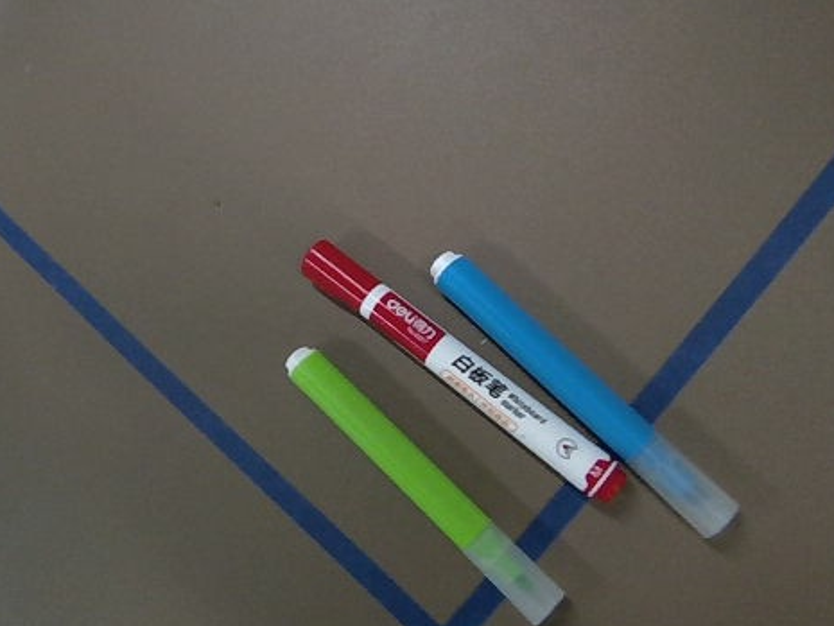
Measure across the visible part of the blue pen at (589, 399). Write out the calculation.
Actual size ≈ 13.2 cm
Edge pixels: (437, 258), (725, 525)
Size in pixels = √((725 − 437)² + (525 − 258)²) = 393 px
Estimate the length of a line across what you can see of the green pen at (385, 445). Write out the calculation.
Actual size ≈ 13.2 cm
Edge pixels: (293, 353), (551, 611)
Size in pixels = √((551 − 293)² + (611 − 353)²) = 365 px
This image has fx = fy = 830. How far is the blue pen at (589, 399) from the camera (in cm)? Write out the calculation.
Depth = focal length × actual size ÷ size in pixels = 830 × 13.2 ÷ 393 = 27.9 cm
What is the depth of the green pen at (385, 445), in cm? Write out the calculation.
Depth = focal length × actual size ÷ size in pixels = 830 × 13.2 ÷ 365 = 30.0 cm
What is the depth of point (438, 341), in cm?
30.4
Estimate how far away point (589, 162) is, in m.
0.31
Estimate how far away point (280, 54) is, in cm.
35.3
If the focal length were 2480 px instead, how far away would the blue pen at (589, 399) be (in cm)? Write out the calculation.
Depth = focal length × actual size ÷ size in pixels = 2480 × 13.2 ÷ 393 = 83.3 cm
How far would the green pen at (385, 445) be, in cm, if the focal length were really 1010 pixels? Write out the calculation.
Depth = focal length × actual size ÷ size in pixels = 1010 × 13.2 ÷ 365 = 36.5 cm
